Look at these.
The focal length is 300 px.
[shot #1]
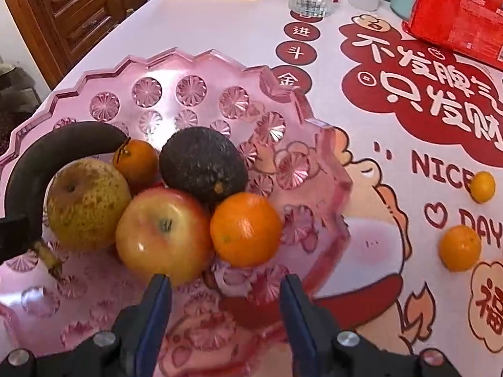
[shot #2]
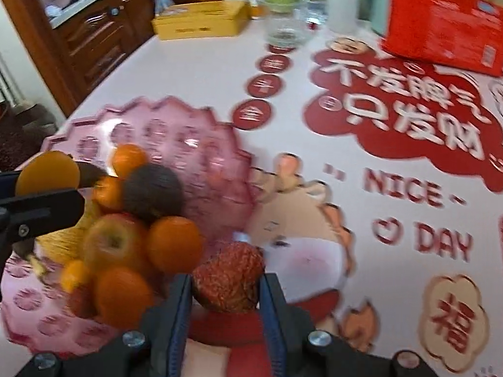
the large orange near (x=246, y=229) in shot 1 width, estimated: 0.043m
